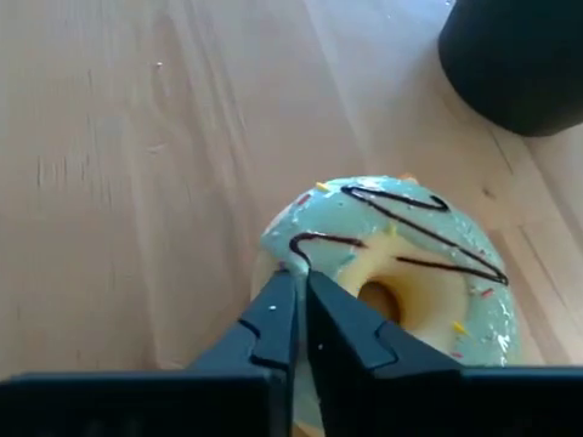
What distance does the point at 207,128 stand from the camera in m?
0.143

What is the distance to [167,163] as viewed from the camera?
13.3cm

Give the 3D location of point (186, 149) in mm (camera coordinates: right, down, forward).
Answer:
(-37, -24, 137)

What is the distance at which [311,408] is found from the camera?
0.298ft

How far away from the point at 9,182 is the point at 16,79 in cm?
4.0

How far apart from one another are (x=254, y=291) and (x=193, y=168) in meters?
0.050

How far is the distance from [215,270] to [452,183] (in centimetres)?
10.4

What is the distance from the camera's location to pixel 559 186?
182 millimetres

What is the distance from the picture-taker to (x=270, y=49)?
16.6 cm

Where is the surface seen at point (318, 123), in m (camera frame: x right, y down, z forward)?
(0.011, -0.038, 0.159)

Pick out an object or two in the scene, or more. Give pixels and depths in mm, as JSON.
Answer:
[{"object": "pale green iced donut", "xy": [406, 260], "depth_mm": 112}]

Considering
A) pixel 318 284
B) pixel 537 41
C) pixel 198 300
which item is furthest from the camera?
pixel 537 41

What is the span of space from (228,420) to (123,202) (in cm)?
10.4

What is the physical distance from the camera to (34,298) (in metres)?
0.106

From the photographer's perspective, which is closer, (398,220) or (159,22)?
(398,220)

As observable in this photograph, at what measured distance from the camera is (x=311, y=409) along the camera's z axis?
9.1 centimetres

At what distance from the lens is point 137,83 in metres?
0.142

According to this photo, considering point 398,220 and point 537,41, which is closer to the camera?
point 398,220
